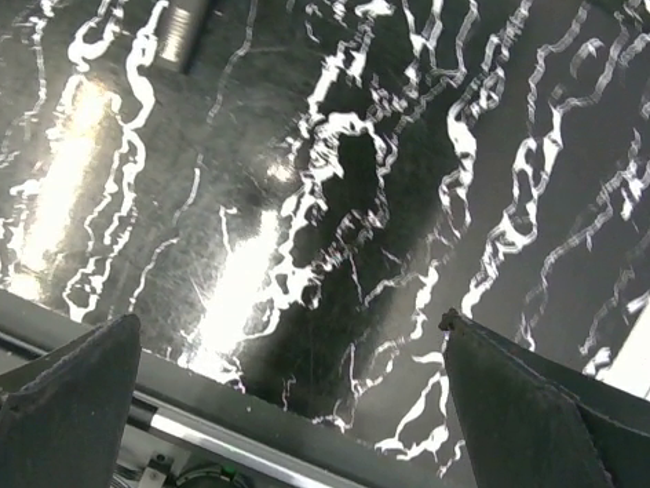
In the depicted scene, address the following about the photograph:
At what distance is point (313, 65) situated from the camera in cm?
36.7

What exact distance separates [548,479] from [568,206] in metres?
0.334

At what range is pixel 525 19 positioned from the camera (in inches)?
14.49

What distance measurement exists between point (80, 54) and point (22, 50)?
0.040 meters

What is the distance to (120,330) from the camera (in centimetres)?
13.0

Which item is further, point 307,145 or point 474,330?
point 307,145

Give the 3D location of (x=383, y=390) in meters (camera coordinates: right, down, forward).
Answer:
(0.043, 0.110, 0.405)

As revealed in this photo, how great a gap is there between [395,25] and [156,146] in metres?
0.182

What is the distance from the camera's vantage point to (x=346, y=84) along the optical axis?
0.370m

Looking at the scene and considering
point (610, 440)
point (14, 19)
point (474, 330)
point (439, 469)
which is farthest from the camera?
point (439, 469)

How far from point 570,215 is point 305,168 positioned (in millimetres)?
191

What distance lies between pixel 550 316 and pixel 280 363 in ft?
0.658

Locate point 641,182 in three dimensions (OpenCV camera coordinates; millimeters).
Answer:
(221, -43, 388)

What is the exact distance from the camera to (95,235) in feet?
1.239

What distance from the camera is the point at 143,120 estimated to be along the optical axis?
367 millimetres

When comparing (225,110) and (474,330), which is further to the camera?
(225,110)

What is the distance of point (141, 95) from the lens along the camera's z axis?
36.4cm

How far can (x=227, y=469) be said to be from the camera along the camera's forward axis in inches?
15.65

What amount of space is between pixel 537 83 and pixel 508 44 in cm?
3.3

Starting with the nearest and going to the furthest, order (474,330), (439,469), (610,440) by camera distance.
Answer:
(610,440), (474,330), (439,469)

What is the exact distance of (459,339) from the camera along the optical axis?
0.138 meters

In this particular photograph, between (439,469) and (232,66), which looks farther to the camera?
(439,469)

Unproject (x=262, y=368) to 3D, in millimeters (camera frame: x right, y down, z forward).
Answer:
(-47, 93, 398)
